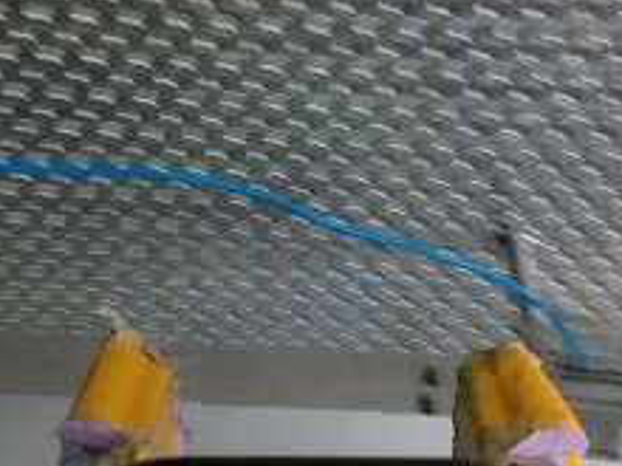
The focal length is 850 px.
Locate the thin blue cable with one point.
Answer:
(128, 173)

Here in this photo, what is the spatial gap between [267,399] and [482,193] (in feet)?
0.695

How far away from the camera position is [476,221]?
43.9 centimetres

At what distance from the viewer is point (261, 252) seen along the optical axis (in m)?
0.462

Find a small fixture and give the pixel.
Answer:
(583, 374)

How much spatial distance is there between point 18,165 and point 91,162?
0.037 metres

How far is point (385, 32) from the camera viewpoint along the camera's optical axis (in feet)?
1.210

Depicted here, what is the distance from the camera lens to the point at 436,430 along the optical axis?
569 mm

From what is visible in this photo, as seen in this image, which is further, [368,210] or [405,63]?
[368,210]

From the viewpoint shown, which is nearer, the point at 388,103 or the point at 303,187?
the point at 388,103

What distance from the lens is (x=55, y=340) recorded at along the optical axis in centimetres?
52.1

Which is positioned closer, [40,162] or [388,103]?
[388,103]

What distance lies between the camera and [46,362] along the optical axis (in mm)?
536

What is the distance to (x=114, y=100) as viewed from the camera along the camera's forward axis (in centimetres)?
39.8

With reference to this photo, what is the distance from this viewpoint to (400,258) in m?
0.460

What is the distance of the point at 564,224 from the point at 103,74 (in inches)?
9.47

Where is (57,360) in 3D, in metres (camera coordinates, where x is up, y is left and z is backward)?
(-0.080, 0.159, -0.534)

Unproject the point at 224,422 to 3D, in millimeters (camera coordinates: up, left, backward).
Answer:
(-128, 58, -573)

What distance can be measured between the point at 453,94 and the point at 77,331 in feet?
0.889
